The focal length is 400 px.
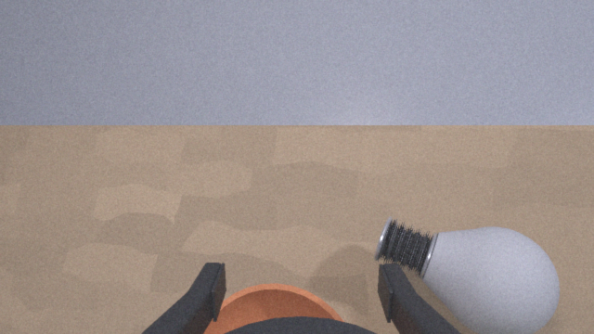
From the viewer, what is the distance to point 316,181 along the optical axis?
0.849 feet

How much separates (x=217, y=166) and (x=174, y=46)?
107.2 centimetres

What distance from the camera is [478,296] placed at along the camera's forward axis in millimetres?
176

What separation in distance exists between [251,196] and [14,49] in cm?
154.5

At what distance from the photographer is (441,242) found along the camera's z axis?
0.195 meters

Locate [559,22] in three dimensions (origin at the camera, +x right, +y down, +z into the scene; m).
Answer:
(0.629, -0.346, 0.965)

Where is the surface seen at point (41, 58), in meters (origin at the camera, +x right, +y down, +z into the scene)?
(-0.864, -0.365, 1.358)

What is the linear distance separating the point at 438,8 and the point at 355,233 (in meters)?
0.985

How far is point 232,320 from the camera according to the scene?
0.231 meters

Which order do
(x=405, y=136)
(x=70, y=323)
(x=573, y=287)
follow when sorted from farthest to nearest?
(x=70, y=323), (x=405, y=136), (x=573, y=287)

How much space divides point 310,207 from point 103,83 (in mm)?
1214

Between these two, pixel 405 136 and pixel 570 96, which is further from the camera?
pixel 570 96

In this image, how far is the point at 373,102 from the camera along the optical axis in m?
1.026

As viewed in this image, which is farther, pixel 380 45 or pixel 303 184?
pixel 380 45

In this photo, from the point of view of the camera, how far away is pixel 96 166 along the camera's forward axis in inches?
11.97

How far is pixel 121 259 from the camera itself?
0.278 m

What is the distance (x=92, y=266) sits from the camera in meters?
0.282

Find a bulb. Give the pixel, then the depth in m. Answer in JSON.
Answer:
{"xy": [479, 275], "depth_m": 0.177}
